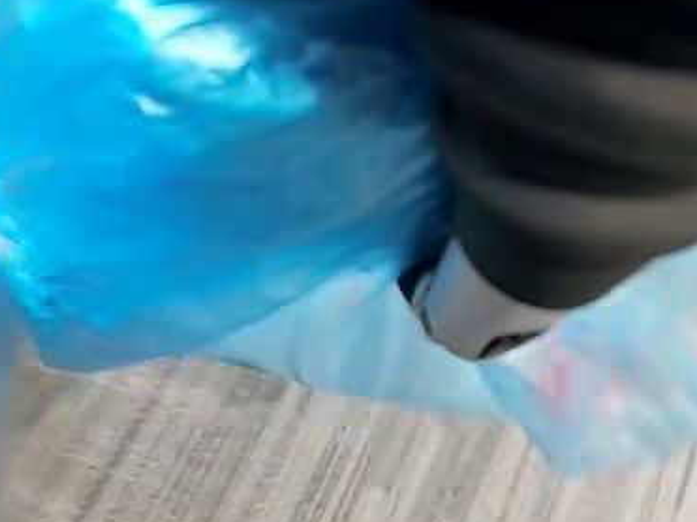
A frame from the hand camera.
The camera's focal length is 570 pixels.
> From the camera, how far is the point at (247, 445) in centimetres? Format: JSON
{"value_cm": 56.7}
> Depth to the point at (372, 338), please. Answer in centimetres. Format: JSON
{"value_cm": 11.9}
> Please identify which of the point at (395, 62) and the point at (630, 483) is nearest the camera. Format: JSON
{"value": "point at (395, 62)"}
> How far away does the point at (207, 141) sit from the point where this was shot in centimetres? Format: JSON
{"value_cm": 7.5}
